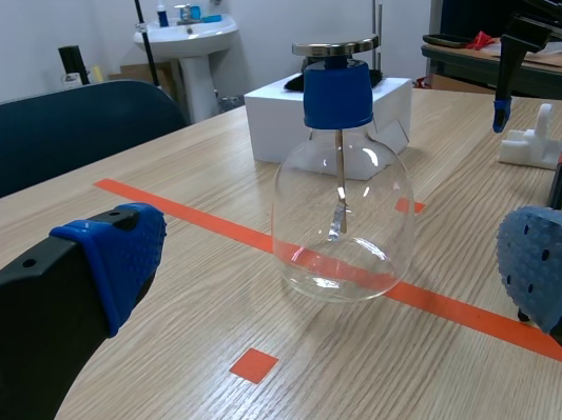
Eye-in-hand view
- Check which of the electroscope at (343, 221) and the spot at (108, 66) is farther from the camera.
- The spot at (108, 66) is further away.
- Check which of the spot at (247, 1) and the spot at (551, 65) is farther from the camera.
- The spot at (247, 1) is further away.
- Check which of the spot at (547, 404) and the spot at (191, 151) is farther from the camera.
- The spot at (191, 151) is further away.
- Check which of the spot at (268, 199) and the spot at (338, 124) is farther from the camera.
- The spot at (268, 199) is further away.
